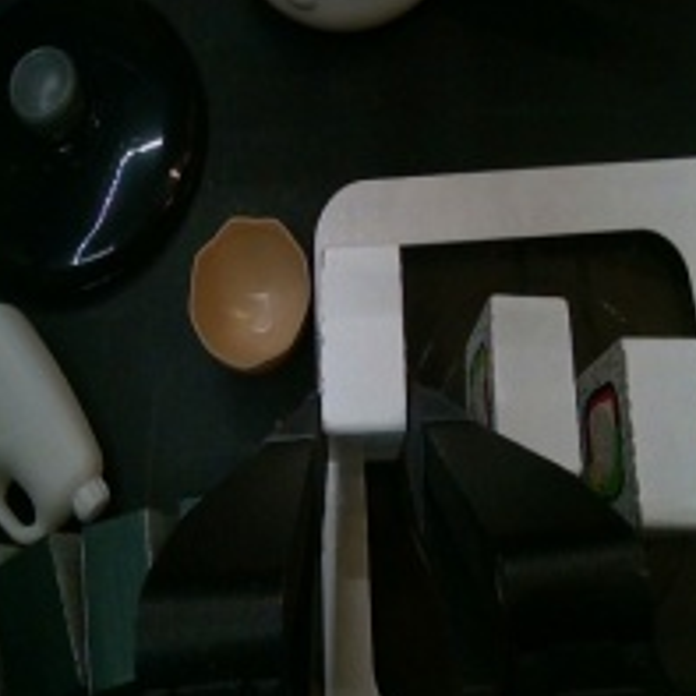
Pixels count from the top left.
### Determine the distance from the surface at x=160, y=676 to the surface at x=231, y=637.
Approx. 1.0 centimetres

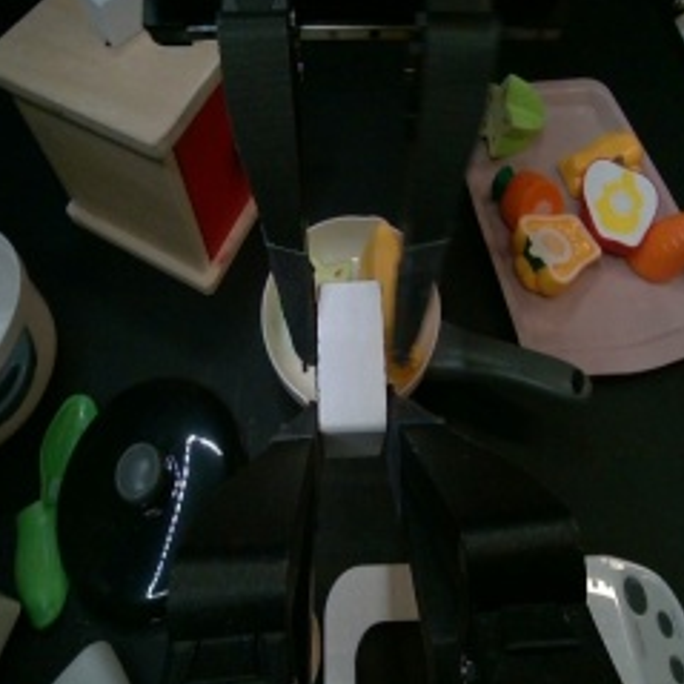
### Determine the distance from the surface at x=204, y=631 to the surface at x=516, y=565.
Approx. 5.0 centimetres

